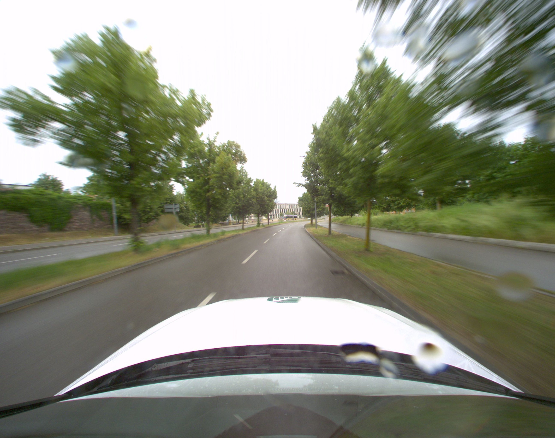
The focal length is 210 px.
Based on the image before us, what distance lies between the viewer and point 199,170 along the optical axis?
1521 cm

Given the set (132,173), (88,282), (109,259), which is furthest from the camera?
(132,173)

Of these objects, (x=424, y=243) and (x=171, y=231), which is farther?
(x=171, y=231)

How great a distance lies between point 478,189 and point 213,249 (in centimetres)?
990

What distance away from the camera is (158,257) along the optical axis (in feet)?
25.7

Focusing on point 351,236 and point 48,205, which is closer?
point 351,236

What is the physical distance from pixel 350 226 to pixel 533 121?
24.0 meters

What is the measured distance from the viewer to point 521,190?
2.68m

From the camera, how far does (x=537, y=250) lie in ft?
21.0

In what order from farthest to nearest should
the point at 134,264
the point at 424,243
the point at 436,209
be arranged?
the point at 436,209 > the point at 424,243 > the point at 134,264

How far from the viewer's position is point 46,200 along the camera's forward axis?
57.2 ft

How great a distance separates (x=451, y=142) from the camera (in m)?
2.55

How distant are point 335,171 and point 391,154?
5132 millimetres

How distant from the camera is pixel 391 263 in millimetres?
6065

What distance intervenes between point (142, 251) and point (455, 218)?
1501 centimetres

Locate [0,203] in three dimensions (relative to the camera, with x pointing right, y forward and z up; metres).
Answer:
(-19.90, 14.68, 0.98)

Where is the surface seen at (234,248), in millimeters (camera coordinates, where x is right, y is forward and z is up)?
(-2416, 10657, -1571)

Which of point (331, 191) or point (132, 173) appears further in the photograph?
point (331, 191)

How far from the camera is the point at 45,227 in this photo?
1744 centimetres

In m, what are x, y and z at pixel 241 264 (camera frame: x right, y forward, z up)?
(-1.33, 6.94, -1.54)

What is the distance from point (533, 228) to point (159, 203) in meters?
15.3

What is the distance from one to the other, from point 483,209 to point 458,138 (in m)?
11.7

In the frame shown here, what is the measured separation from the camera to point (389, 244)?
9588mm
